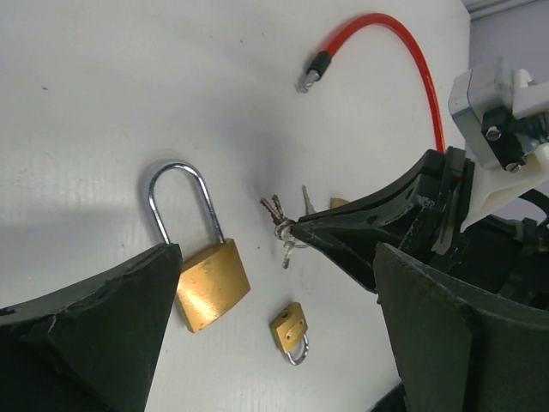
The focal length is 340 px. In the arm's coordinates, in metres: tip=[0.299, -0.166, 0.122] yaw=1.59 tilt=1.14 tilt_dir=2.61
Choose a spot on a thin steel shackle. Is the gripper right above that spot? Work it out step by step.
Thin steel shackle: pixel (187, 167)
Spot straight below the gripper: (161, 238)
Error right in the picture ≈ 0.018 m
Error up in the picture ≈ 0.047 m
Picture right, in the arm's axes = (cos(yaw), sin(yaw)) = (cos(1.59), sin(1.59)) = (-0.019, 1.000)
Picture up, in the arm's axes = (-sin(yaw), cos(yaw)) = (-1.000, -0.019)
Move = error right * picture right + error up * picture up = 0.018 * (-0.019, 1.000) + 0.047 * (-1.000, -0.019) = (-0.047, 0.017) m
Goal = tip + move = (0.299, -0.166) + (-0.047, 0.017) = (0.252, -0.149) m
Distance to move = sqrt((-0.047)^2 + 0.017^2) = 0.050 m
Lined up (within 0.02 m)? 0.050 >= 0.02, so no
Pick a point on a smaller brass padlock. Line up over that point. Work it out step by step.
Smaller brass padlock: pixel (288, 326)
Spot straight below the gripper: (161, 238)
Error right in the picture ≈ 0.121 m
Error up in the picture ≈ -0.086 m
Picture right, in the arm's axes = (cos(yaw), sin(yaw)) = (cos(1.59), sin(1.59)) = (-0.019, 1.000)
Picture up, in the arm's axes = (-sin(yaw), cos(yaw)) = (-1.000, -0.019)
Move = error right * picture right + error up * picture up = 0.121 * (-0.019, 1.000) + (-0.086) * (-1.000, -0.019) = (0.084, 0.123) m
Goal = tip + move = (0.299, -0.166) + (0.084, 0.123) = (0.383, -0.043) m
Distance to move = sqrt(0.084^2 + 0.123^2) = 0.149 m
Lined up already (within 0.02 m)? 0.149 >= 0.02, so no
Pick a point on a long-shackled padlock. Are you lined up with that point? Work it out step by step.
Long-shackled padlock: pixel (214, 282)
Spot straight below the gripper: (161, 238)
Error right in the picture ≈ 0.035 m
Error up in the picture ≈ -0.033 m
Picture right, in the arm's axes = (cos(yaw), sin(yaw)) = (cos(1.59), sin(1.59)) = (-0.019, 1.000)
Picture up, in the arm's axes = (-sin(yaw), cos(yaw)) = (-1.000, -0.019)
Move = error right * picture right + error up * picture up = 0.035 * (-0.019, 1.000) + (-0.033) * (-1.000, -0.019) = (0.032, 0.036) m
Goal = tip + move = (0.299, -0.166) + (0.032, 0.036) = (0.331, -0.130) m
Distance to move = sqrt(0.032^2 + 0.036^2) = 0.048 m
Lined up (within 0.02 m)? 0.048 >= 0.02, so no
